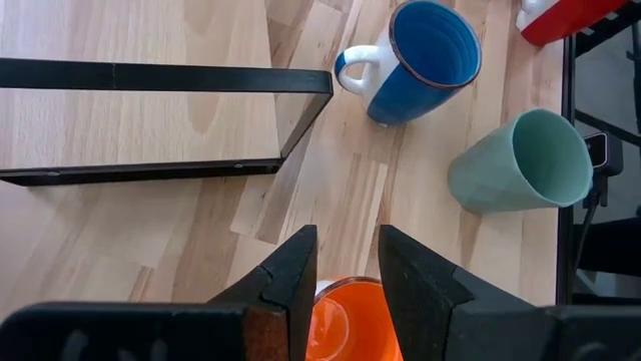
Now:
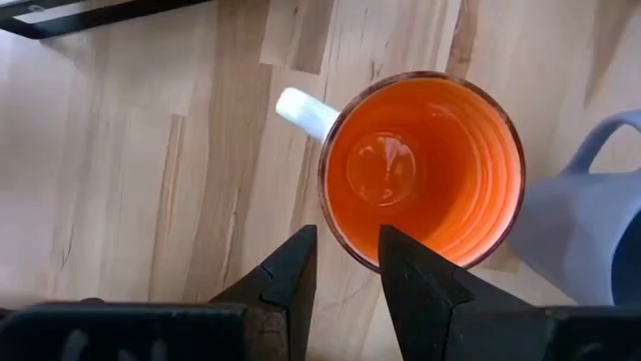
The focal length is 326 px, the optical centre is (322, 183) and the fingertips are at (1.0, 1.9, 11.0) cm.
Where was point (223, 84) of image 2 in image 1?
[195, 243]
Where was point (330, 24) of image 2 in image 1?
[288, 208]
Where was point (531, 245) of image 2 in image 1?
out of view
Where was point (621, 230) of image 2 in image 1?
out of view
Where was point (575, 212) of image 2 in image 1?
out of view
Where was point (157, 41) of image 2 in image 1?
[144, 203]
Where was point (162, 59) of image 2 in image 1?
[144, 217]
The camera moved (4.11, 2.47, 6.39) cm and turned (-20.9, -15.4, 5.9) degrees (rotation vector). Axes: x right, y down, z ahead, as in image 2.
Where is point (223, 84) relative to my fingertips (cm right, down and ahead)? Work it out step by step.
In image 1: (195, 243)
Lens distortion: small
With the camera's turn undone = (195, 243) rotated by (20.9, 15.4, -5.9) degrees = (290, 130)
Disparity in x = 290 - 223 = 67 px
Pixels from centre = 290 - 322 = -32 px
Depth = (focal length × move right - pixels from centre × move ahead) / disparity = (326 × 4.11 - (-32) × 6.39) / 67 = (1339.86 - (-204.48)) / 67 = 1544.34 / 67 = 23.0 cm
Right of the camera = (x - centre x) × depth / focal length = (223 - 322) × 23.0 / 326 = -7.0 cm
Down from the camera = (y - centre y) × depth / focal length = (84 - 183) × 23.0 / 326 = -7.0 cm
From the fingertips = (right, down, depth) - fingertips = (-7.0, -7.0, 23.0) - (1.0, 1.9, 11.0) = (-8.0, -8.9, 12.0) cm
Would closing now pinch that exact spot? no
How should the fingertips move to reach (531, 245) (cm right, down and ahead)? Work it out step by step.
In image 1: out of view, so can't triangulate
Depth ≈ 20.8 cm
Right of the camera ≈ 13.5 cm
Down from the camera ≈ 4.0 cm
From the fingertips = (right, down, depth) - fingertips = (13.5, 4.0, 20.8) - (1.0, 1.9, 11.0) = (12.5, 2.1, 9.8) cm
Would closing now pinch that exact spot? no
